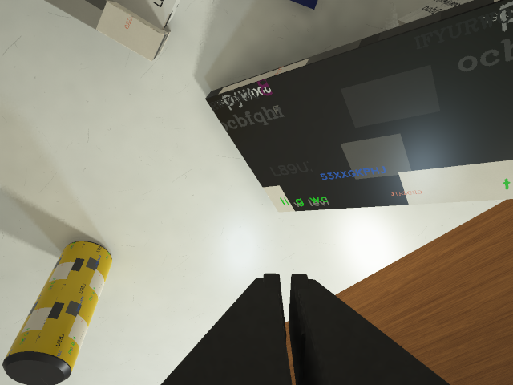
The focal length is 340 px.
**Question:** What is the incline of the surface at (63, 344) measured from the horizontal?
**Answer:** 90°

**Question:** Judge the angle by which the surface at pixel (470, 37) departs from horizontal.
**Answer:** 28°

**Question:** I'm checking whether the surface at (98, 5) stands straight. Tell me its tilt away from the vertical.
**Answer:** 79°

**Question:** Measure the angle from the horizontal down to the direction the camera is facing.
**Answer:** 53°

